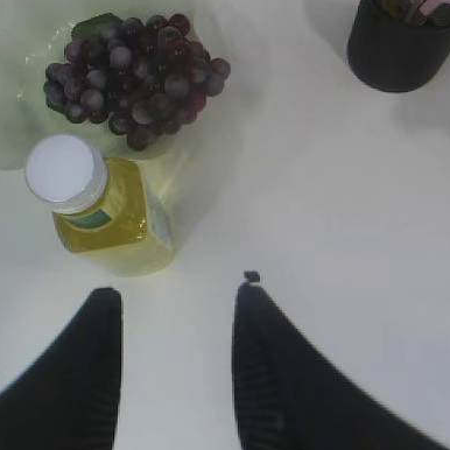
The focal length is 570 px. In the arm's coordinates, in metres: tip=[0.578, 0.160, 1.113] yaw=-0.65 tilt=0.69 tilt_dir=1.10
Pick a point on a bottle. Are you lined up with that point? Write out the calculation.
Bottle: at (97, 202)
Going straight down, the gripper lands at: (236, 356)
Error right in the image ≈ -0.069 m
Error up in the image ≈ 0.079 m
Image right, in the arm's axes = (cos(yaw), sin(yaw)) = (cos(-0.65), sin(-0.65)) = (0.796, -0.605)
Image up, in the arm's axes = (-sin(yaw), cos(yaw)) = (0.605, 0.796)
Move = error right × image right + error up × image up = -0.069 × (0.796, -0.605) + 0.079 × (0.605, 0.796) = (-0.007, 0.105) m
New position = tip + move = (0.578, 0.160) + (-0.007, 0.105) = (0.571, 0.265) m
Length of the move = √((-0.007)² + 0.105²) = 0.105 m
Lined up (within 0.02 m)? 0.105 ≥ 0.02, so no
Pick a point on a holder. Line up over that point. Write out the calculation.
Holder: at (410, 21)
Going straight down, the gripper lands at: (236, 356)
Error right in the image ≈ 0.139 m
Error up in the image ≈ 0.243 m
Image right, in the arm's axes = (cos(yaw), sin(yaw)) = (cos(-0.65), sin(-0.65)) = (0.796, -0.605)
Image up, in the arm's axes = (-sin(yaw), cos(yaw)) = (0.605, 0.796)
Move = error right × image right + error up × image up = 0.139 × (0.796, -0.605) + 0.243 × (0.605, 0.796) = (0.258, 0.109) m
New position = tip + move = (0.578, 0.160) + (0.258, 0.109) = (0.836, 0.269) m
Length of the move = √(0.258² + 0.109²) = 0.280 m
Lined up before the move (within 0.02 m)? 0.280 ≥ 0.02, so no
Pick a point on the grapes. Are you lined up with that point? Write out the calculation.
Grapes: at (129, 84)
Going straight down, the gripper lands at: (236, 356)
Error right in the image ≈ -0.078 m
Error up in the image ≈ 0.208 m
Image right, in the arm's axes = (cos(yaw), sin(yaw)) = (cos(-0.65), sin(-0.65)) = (0.796, -0.605)
Image up, in the arm's axes = (-sin(yaw), cos(yaw)) = (0.605, 0.796)
Move = error right × image right + error up × image up = -0.078 × (0.796, -0.605) + 0.208 × (0.605, 0.796) = (0.064, 0.213) m
New position = tip + move = (0.578, 0.160) + (0.064, 0.213) = (0.642, 0.373) m
Length of the move = √(0.064² + 0.213²) = 0.222 m
Lined up (within 0.02 m)? 0.222 ≥ 0.02, so no
